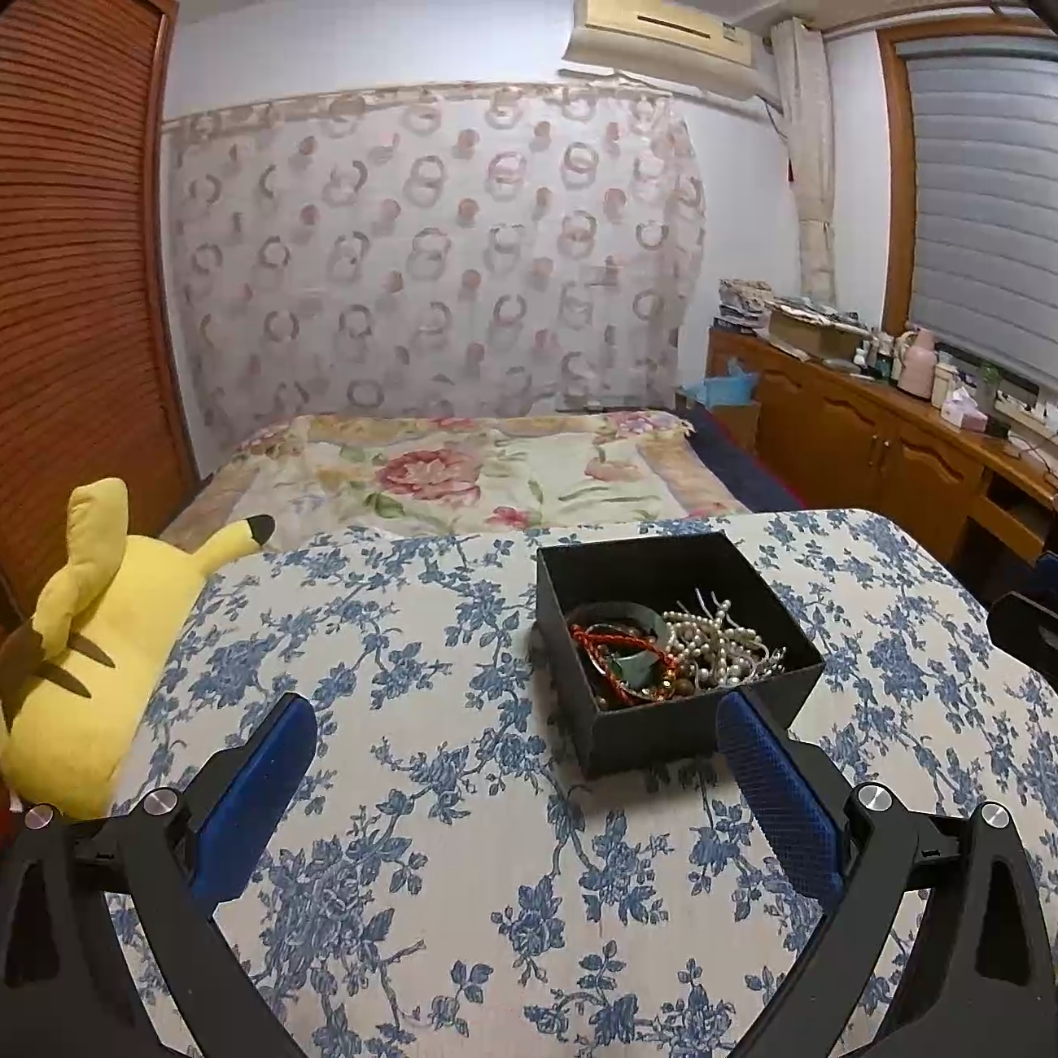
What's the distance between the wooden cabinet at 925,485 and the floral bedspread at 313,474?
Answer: 167.7 cm.
